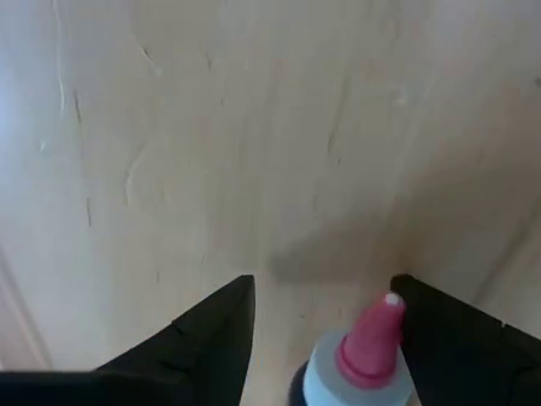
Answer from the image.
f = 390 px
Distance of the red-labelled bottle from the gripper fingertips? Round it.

about 3cm

